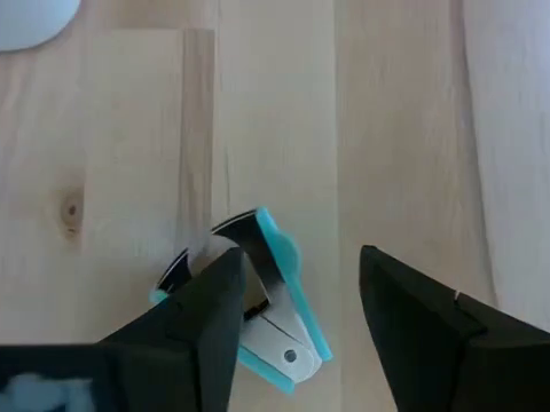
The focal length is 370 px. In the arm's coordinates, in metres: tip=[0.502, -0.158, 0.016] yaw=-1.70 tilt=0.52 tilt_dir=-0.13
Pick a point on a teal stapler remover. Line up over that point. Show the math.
Teal stapler remover: at (275, 266)
Spot straight below the gripper: (306, 266)
Offset right in the image ≈ -0.010 m
Offset up in the image ≈ 0.000 m
Image right, in the arm's axes = (cos(yaw), sin(yaw)) = (cos(-1.70), sin(-1.70)) = (-0.129, -0.992)
Image up, in the arm's axes = (-sin(yaw), cos(yaw)) = (0.992, -0.129)
Move = offset right × image right + offset up × image up = -0.010 × (-0.129, -0.992) + 0.000 × (0.992, -0.129) = (0.001, 0.010) m
Target = tip + move = (0.502, -0.158) + (0.001, 0.010) = (0.503, -0.148) m
Length of the move = √(0.001² + 0.010²) = 0.010 m
Already lined up (within 0.02 m)? 0.010 < 0.02, so yes
